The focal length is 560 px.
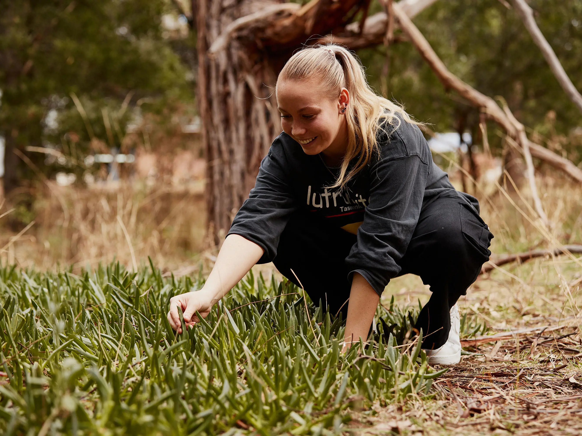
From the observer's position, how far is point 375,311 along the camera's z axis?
6.91ft

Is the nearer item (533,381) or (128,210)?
(533,381)

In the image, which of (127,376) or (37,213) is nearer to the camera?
(127,376)

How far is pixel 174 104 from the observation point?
751 cm

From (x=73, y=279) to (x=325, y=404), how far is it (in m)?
1.86

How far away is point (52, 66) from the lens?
24.6 ft

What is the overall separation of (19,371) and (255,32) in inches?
132

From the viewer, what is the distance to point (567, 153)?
7398mm

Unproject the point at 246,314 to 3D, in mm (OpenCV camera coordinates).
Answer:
(-177, 386, 2266)

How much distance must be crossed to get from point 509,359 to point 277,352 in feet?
3.38

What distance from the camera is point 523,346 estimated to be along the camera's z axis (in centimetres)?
245

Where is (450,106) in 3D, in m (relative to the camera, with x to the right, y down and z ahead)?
(2.22, -1.55, 7.80)

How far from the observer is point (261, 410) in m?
1.54

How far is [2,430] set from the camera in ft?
4.66

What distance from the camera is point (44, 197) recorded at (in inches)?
285

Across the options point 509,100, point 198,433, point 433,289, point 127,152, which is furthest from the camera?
point 509,100

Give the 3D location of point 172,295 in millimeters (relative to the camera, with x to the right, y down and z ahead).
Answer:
(-537, 352, 2572)

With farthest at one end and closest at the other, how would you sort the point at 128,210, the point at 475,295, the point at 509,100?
1. the point at 509,100
2. the point at 128,210
3. the point at 475,295

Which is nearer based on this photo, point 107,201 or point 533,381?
point 533,381

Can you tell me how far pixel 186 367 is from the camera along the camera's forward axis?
161 centimetres

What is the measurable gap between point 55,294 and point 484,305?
7.42ft

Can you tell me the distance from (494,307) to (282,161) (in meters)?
1.62

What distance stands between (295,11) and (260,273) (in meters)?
2.35
